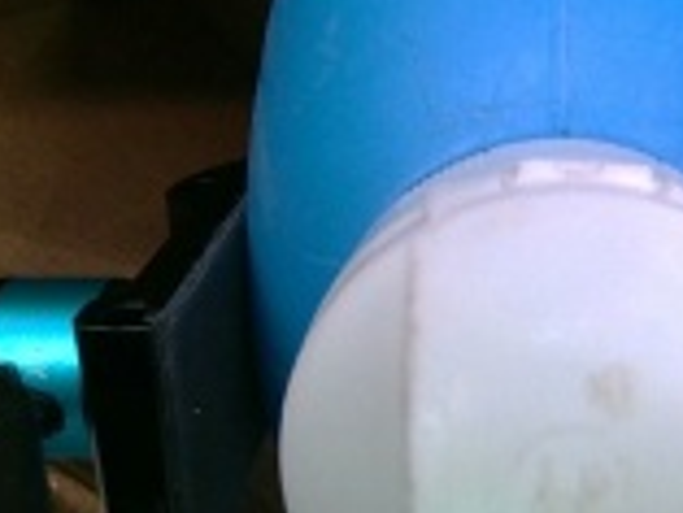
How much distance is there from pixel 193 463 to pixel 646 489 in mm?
40

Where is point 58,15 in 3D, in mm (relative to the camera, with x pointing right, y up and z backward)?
(-49, 43, -174)

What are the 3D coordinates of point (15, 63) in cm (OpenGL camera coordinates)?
(-4.8, 3.0, -15.0)

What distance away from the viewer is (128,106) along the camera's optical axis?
0.168 meters

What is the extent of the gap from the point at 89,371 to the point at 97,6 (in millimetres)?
132

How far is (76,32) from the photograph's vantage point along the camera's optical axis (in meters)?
0.174

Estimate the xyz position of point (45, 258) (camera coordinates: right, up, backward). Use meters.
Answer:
(-0.035, 0.000, -0.121)

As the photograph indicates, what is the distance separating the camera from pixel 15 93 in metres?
0.143

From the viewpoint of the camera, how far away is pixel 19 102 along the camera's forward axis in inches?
5.59

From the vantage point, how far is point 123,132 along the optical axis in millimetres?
160

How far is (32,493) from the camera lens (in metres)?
0.065

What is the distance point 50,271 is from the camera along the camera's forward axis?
0.392ft

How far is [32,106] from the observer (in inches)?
5.66

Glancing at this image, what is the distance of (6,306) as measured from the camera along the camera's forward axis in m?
0.082
